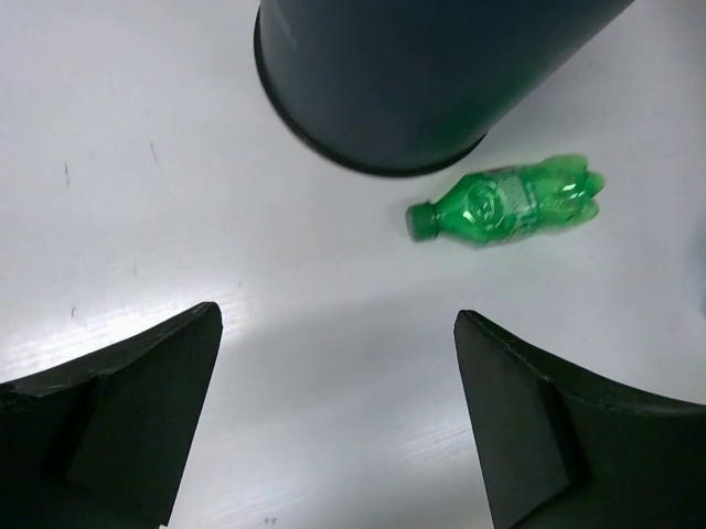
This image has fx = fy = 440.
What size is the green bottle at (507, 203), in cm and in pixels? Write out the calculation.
True size: about 17.4 cm
Edges: (407, 224), (604, 183)
Size in pixels = sqrt((604 - 407)^2 + (224 - 183)^2) = 201 px
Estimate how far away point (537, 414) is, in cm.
8.3
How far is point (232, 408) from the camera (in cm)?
32.4
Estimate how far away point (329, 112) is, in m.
0.310
